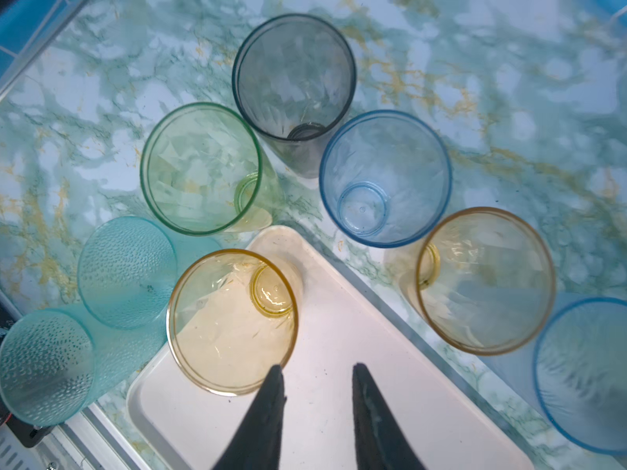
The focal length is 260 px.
Q1. left/right distance from the fingertips to the tray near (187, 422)
Report lengths in centimetres.
A1. 14.2 cm left

Q2. What's the approach distance from the fingertips to the tray? Report lengths in centimetres.
A2. 11.4 cm

